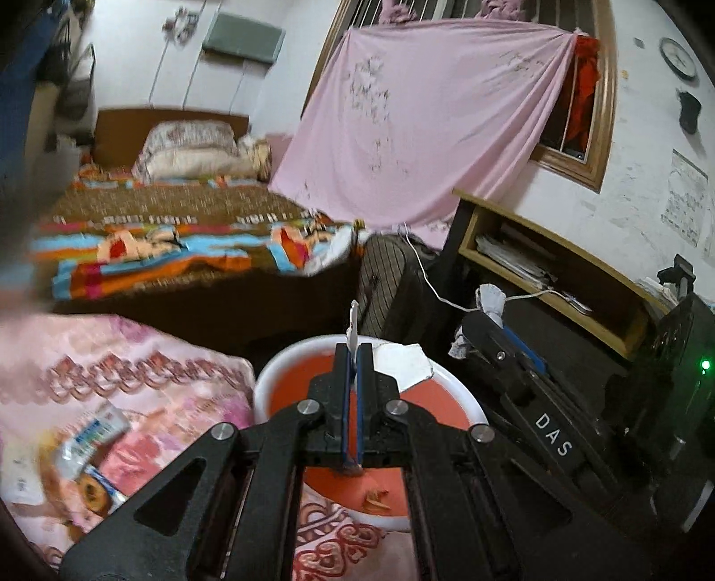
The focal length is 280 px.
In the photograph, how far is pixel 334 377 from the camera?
0.095 metres

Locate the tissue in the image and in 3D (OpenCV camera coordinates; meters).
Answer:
[489, 302], at (0.098, 0.013, 0.181)

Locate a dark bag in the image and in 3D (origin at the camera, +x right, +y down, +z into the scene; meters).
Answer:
(389, 273), at (0.107, -0.034, 0.815)

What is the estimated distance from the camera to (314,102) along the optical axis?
1.453 meters

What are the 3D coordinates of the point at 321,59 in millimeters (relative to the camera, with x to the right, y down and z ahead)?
(-215, -1545, 1404)

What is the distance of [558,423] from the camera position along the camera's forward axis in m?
0.070

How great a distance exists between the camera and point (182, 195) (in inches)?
45.43

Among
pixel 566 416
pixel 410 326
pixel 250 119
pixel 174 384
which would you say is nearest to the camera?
pixel 566 416

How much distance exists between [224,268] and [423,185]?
849 mm

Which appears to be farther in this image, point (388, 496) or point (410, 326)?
point (410, 326)

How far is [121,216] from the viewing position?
2.415 ft

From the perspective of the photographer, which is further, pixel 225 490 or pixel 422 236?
pixel 422 236

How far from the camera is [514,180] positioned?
0.778 meters

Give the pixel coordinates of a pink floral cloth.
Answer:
[111,379]

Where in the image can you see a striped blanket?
(178, 232)

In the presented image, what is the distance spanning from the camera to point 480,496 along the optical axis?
0.048 metres

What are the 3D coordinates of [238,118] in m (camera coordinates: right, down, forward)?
(-1.028, -1.497, 1.995)

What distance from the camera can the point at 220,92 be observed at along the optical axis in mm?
1776

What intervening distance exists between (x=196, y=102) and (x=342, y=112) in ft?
4.804

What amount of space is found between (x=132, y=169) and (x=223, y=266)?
1.845 meters

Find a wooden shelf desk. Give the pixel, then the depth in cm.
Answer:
[559, 268], 57.5 cm

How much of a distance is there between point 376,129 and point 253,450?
1409 mm
